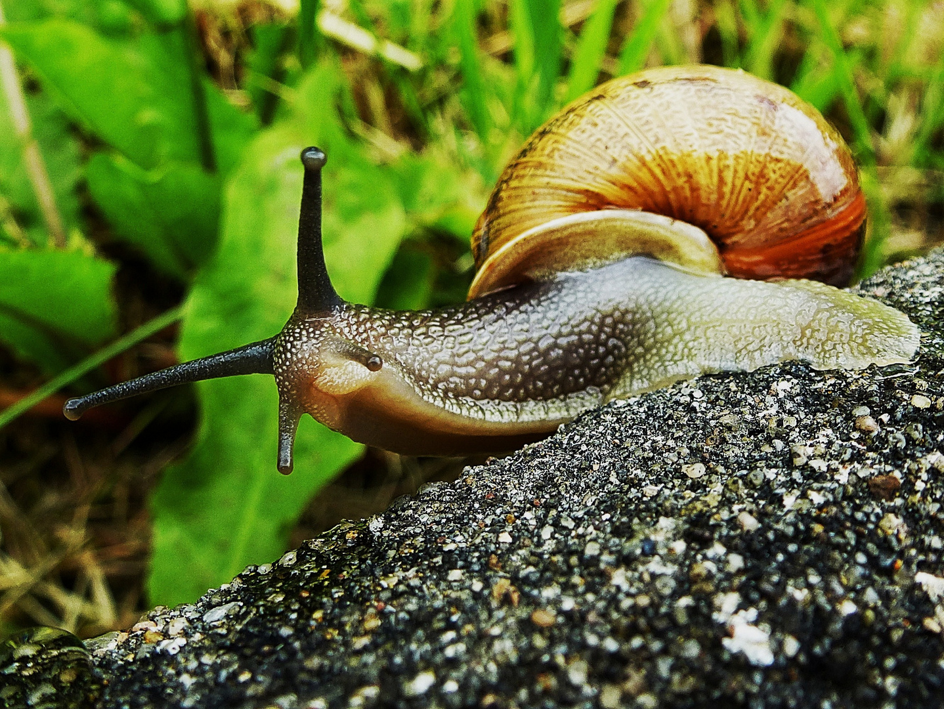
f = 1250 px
(1) Okay, and how long is the snail shell at pixel x=679, y=176 in mm?
Solution: About 20 mm
(2) Along the viewing direction, how far away is the snail shell at pixel x=679, y=176 in mm?
Solution: About 68 mm
